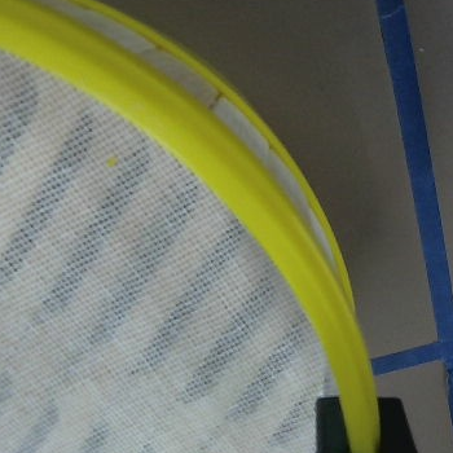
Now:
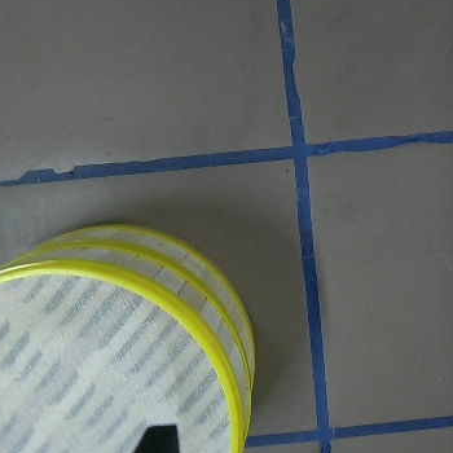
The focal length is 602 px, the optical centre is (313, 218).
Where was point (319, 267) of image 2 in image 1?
[416, 32]
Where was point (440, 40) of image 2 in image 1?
out of view
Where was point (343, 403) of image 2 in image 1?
out of view
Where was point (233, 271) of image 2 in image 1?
[236, 70]
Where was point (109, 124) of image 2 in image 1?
out of view
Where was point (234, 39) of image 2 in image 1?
out of view
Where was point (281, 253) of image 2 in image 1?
[332, 12]
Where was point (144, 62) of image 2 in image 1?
out of view
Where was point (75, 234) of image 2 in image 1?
out of view
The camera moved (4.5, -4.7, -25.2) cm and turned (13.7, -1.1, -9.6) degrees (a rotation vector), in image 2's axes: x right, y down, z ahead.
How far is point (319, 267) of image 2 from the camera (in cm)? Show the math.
Same point in image 1: (416, 32)
Lens distortion: small
Corrected for the turn = (416, 32) rotated by (-13.7, 1.1, 9.6) degrees = (440, 200)
Shift in x = 440 - 319 = 121 px
Pixels from centre = 440 - 313 = 127 px
Depth = (focal length * move right - pixels from centre * move ahead) / shift = (602 * 4.5 - 127 * (-25.2)) / 121 = (2709 - (-3200.4)) / 121 = 5909.4 / 121 = 48.8 cm
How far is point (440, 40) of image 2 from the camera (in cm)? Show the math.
Same point in image 1: out of view, so can't triangulate
Depth by eye ≈ 45.9 cm
